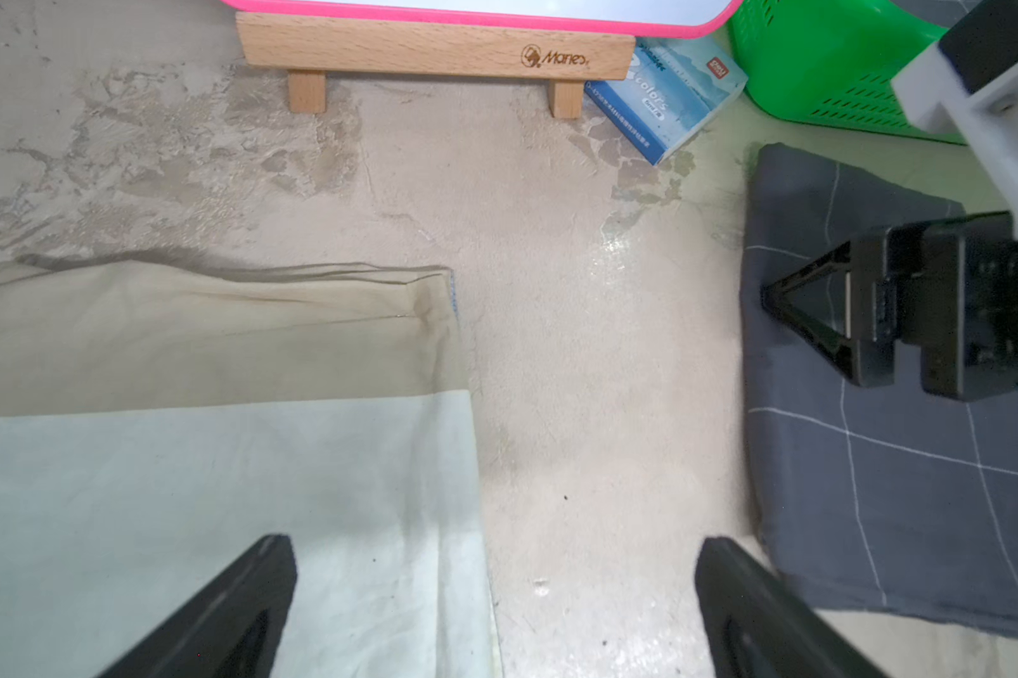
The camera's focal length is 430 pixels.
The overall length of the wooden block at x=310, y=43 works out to 19 cm.
